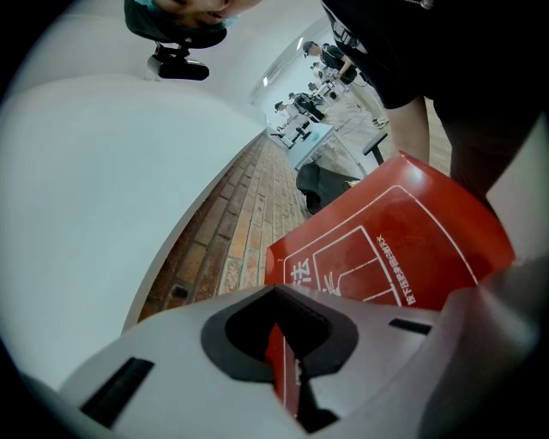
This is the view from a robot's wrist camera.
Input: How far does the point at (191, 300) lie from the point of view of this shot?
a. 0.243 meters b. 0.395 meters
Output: a. 0.243 meters
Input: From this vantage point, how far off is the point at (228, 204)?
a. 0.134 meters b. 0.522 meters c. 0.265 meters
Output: b. 0.522 meters
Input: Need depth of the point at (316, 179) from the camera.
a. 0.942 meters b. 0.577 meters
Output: a. 0.942 meters
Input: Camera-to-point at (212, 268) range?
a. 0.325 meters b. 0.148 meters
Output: a. 0.325 meters
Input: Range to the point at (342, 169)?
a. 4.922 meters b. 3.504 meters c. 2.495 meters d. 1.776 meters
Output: d. 1.776 meters
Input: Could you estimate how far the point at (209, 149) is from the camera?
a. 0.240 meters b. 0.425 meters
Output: b. 0.425 meters
